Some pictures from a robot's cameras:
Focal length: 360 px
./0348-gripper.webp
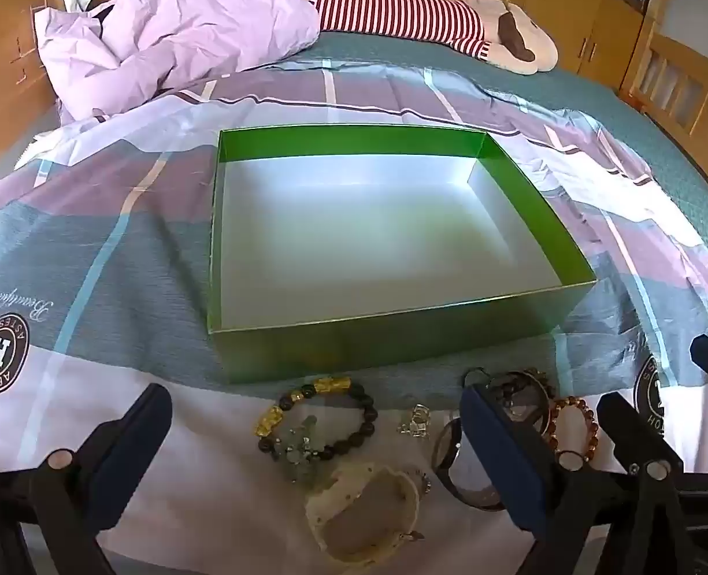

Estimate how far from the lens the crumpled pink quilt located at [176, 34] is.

44.4 centimeters

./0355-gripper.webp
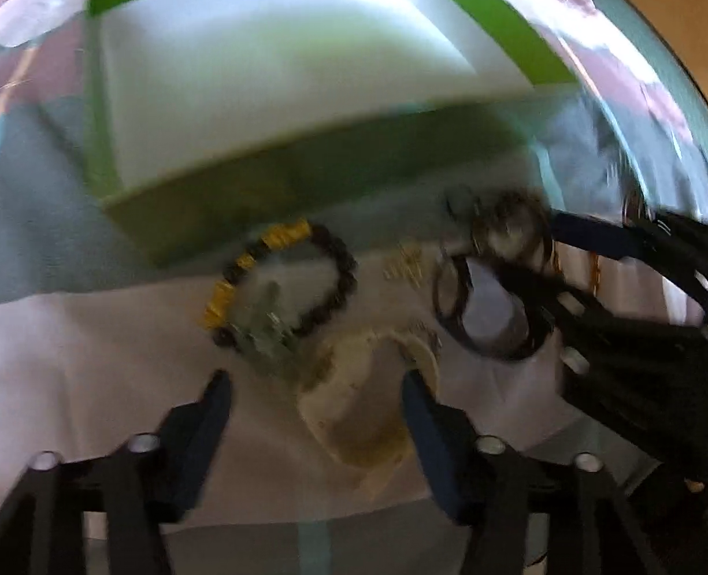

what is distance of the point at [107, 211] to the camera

9.5 centimeters

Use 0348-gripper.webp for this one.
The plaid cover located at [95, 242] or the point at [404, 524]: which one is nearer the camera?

the point at [404, 524]

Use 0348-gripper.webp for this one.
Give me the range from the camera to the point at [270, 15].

51.3 centimeters

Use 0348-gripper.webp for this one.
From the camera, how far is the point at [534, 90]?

74.9 centimeters

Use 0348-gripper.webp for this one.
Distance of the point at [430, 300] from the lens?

28.9 centimeters

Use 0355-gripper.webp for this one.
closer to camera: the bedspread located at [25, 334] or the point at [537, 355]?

the bedspread located at [25, 334]

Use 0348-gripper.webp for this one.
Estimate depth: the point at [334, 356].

21.7 centimeters

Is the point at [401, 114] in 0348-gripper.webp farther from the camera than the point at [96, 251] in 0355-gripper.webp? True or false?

true

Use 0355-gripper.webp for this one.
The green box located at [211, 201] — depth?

12.7 centimeters

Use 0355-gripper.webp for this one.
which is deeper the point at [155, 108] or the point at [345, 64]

the point at [345, 64]

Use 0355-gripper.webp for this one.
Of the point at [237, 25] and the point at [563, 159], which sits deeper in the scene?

the point at [563, 159]

